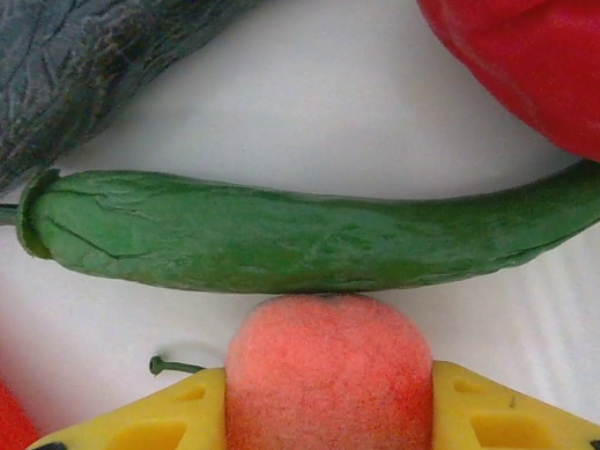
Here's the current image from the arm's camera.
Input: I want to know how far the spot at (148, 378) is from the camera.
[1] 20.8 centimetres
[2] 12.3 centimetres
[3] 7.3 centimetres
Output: 2
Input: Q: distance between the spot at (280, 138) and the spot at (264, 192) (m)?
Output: 0.021 metres
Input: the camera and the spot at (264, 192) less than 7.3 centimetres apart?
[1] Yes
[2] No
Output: 2
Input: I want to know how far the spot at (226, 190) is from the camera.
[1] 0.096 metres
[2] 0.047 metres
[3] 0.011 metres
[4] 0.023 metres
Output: 1
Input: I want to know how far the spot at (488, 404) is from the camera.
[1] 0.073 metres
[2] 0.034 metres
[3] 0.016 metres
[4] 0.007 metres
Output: 1
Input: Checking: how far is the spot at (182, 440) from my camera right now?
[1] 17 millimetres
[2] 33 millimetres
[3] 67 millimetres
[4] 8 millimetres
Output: 3
